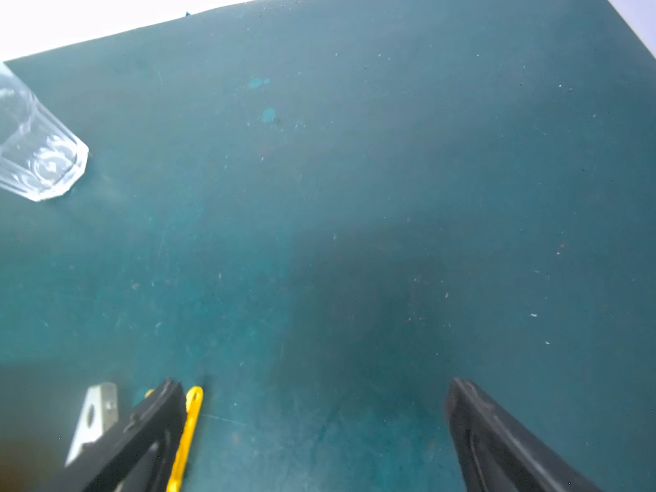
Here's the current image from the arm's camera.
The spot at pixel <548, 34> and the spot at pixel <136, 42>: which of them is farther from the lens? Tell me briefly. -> Farther: the spot at pixel <136, 42>
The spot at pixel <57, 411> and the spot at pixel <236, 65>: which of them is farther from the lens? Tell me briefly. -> Farther: the spot at pixel <236, 65>
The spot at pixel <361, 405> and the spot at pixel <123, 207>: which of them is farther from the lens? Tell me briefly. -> Farther: the spot at pixel <123, 207>
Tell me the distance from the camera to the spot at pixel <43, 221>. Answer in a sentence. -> The camera is 22.1 centimeters from the spot at pixel <43, 221>.
